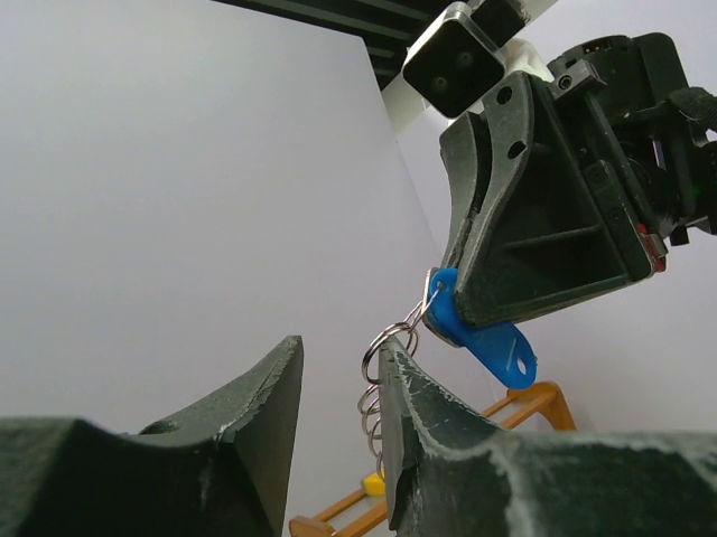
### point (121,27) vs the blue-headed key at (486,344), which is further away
Point (121,27) is more distant.

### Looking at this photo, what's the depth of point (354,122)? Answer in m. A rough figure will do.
About 0.98 meters from the camera.

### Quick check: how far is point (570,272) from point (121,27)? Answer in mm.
roughly 848 millimeters

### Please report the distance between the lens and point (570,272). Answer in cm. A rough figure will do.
Approximately 17 centimeters.

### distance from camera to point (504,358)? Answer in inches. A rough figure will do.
I'd say 5 inches.

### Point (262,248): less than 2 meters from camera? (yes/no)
Yes.

